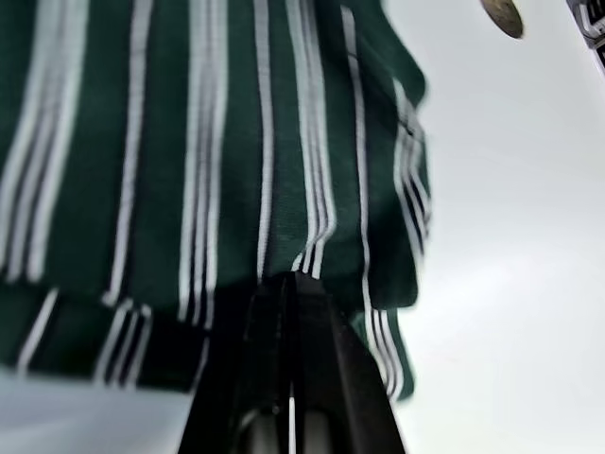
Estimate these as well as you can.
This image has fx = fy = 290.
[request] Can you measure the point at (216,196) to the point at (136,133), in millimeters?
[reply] 32 mm
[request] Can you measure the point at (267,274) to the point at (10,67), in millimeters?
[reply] 105 mm
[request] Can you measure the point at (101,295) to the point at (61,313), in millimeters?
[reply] 12 mm
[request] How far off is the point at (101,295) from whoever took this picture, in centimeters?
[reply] 9.1 cm
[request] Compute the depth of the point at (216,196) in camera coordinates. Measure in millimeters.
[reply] 93 mm
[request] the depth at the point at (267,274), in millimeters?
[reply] 91 mm
